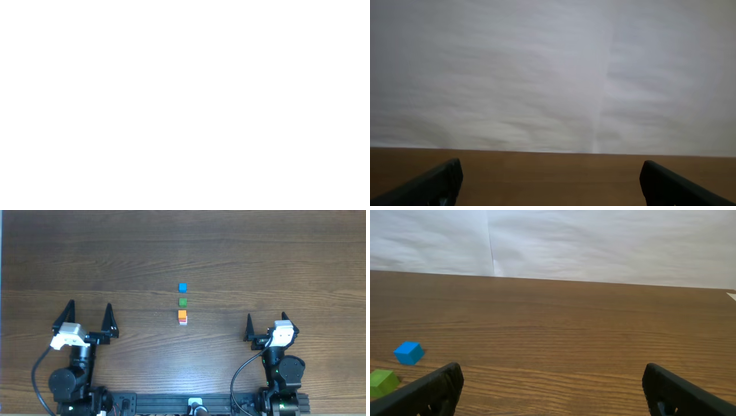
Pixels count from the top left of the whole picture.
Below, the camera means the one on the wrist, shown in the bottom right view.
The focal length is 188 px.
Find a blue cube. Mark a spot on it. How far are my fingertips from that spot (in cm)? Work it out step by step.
Where the fingertips would meet: pixel (552, 372), depth ~ 9.9 cm
Blue cube: pixel (408, 352), depth ~ 30.4 cm
Forward = object depth - fingertip depth = 30.4 - 9.9 = 20.5 cm
Right of the fingertips ~ -23.4 cm
Down from the fingertips ~ 3.1 cm
Distance = sqrt(forward**2 + right**2 + down**2) = sqrt(20.5**2 + (-23.4)**2 + 3.1**2) = 31.3 cm
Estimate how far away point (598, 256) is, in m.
0.586
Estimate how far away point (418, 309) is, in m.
0.461
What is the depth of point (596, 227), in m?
0.540
